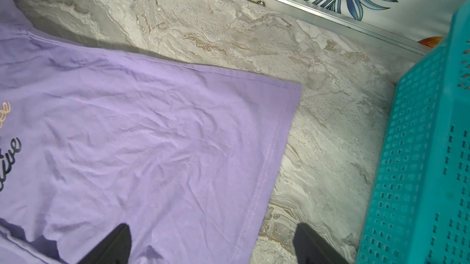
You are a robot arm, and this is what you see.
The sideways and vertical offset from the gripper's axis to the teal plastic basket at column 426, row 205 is 18.6 centimeters right and 4.5 centimeters down.
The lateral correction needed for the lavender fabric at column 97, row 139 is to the left.
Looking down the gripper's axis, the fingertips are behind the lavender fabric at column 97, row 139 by 18.4 centimeters.
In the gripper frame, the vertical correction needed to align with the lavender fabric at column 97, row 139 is 5.5 centimeters down.
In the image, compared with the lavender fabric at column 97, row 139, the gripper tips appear lower.
